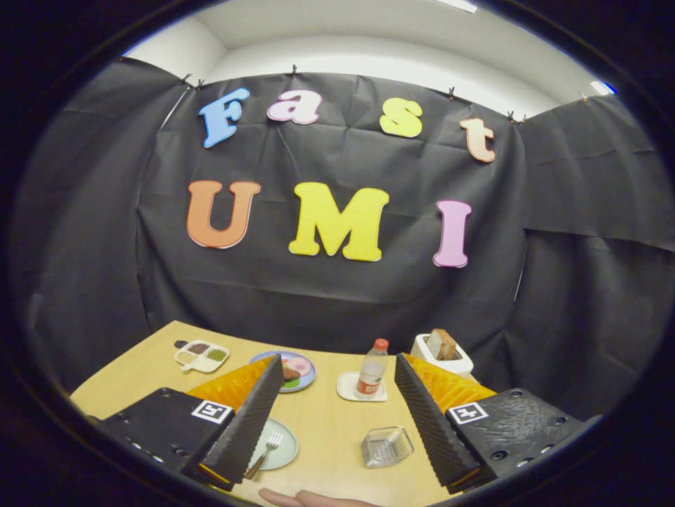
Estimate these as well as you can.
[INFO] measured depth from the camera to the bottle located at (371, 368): 45.5 cm
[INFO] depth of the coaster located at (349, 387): 53.0 cm
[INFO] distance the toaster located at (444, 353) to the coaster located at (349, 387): 28.1 cm
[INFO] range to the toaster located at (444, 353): 47.0 cm
